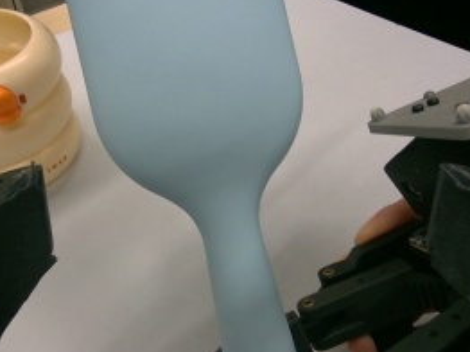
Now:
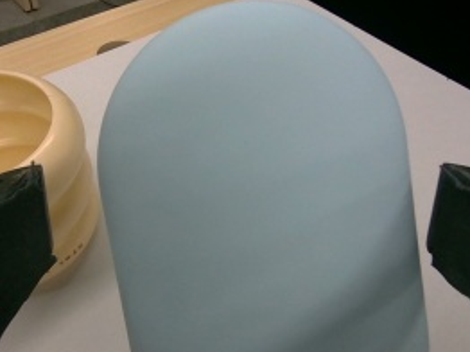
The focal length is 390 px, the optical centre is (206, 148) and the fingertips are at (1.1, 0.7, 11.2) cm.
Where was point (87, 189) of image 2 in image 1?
[66, 104]
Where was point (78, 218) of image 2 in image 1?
[60, 129]
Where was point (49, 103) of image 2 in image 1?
[29, 28]
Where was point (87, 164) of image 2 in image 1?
[64, 82]
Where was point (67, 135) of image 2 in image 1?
[44, 48]
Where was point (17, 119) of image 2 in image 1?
[4, 58]
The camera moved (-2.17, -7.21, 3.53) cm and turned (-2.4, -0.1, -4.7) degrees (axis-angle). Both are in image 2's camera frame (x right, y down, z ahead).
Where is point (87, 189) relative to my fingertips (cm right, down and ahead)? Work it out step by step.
In image 1: (66, 104)
Lens distortion: small
Corrected for the turn = (66, 104) rotated by (2.4, 0.1, 4.7) degrees = (71, 76)
Disparity in y = 76 - 189 = -113 px
Pixels from centre = 76 - 148 = -72 px
Depth = (focal length * move down - pixels from centre * move ahead) / disparity = (390 * (-7.21) - (-72) * 3.53) / (-113) = (-2811.9 - (-254.16)) / (-113) = -2557.74 / (-113) = 22.6 cm
Right of the camera = (x - centre x) * depth / focal length = (87 - 206) * 22.6 / 390 = -6.9 cm
Down from the camera = (y - centre y) * depth / focal length = (189 - 148) * 22.6 / 390 = 2.4 cm
From the fingertips = (right, down, depth) - fingertips = (-6.9, 2.4, 22.6) - (1.1, 0.7, 11.2) = (-8.0, 1.7, 11.4) cm
Would the fingertips close on that exact spot? no
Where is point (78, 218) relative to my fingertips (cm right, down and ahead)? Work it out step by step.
In image 1: (60, 129)
Lens distortion: small
Corrected for the turn = (60, 129) rotated by (2.4, 0.1, 4.7) degrees = (63, 101)
Disparity in y = 101 - 218 = -117 px
Pixels from centre = 101 - 148 = -47 px
Depth = (focal length * move down - pixels from centre * move ahead) / disparity = (390 * (-7.21) - (-47) * 3.53) / (-117) = (-2811.9 - (-165.91)) / (-117) = -2645.99 / (-117) = 22.6 cm
Right of the camera = (x - centre x) * depth / focal length = (78 - 206) * 22.6 / 390 = -7.4 cm
Down from the camera = (y - centre y) * depth / focal length = (218 - 148) * 22.6 / 390 = 4.1 cm
From the fingertips = (right, down, depth) - fingertips = (-7.4, 4.1, 22.6) - (1.1, 0.7, 11.2) = (-8.5, 3.4, 11.4) cm
Would the fingertips close on that exact spot? no
